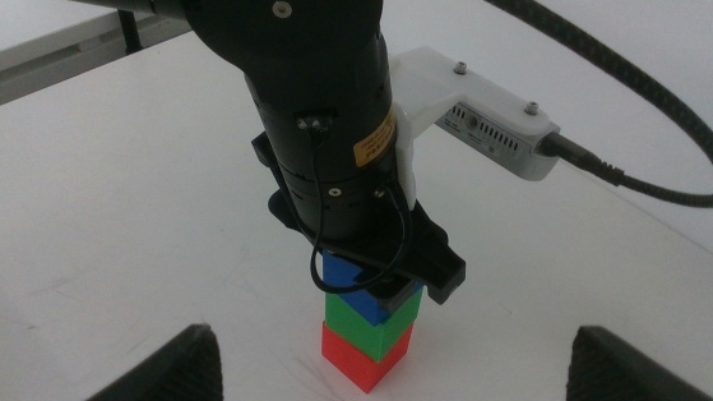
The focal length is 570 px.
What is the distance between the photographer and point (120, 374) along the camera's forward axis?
1.426 ft

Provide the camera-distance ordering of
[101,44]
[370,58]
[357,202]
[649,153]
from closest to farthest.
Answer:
[370,58], [357,202], [649,153], [101,44]

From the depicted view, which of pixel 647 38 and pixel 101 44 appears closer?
pixel 647 38

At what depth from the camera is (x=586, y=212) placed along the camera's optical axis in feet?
1.957

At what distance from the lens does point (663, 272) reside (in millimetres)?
549

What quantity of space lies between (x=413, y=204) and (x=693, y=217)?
17.14 inches

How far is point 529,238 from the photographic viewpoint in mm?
566

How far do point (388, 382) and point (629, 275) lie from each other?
0.857ft

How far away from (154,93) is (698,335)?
60.9 centimetres

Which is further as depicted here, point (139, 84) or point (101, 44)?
point (101, 44)

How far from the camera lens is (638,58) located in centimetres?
54.0

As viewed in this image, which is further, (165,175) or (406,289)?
(165,175)

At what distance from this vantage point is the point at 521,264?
54.1cm

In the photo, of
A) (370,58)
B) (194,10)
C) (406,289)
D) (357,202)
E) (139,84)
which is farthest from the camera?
(139,84)

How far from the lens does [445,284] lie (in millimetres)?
278

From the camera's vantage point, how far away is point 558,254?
554 millimetres

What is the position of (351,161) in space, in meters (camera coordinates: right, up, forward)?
(-0.002, 0.015, 0.227)

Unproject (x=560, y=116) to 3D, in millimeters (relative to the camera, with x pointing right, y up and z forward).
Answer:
(222, 91, 630)

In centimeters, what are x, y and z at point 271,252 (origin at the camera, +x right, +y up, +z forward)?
(-7.8, -4.7, 52.8)

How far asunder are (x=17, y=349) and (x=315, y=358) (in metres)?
0.229

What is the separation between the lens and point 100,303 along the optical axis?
0.477 metres

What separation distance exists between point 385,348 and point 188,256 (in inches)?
8.51

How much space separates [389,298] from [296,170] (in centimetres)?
12.4
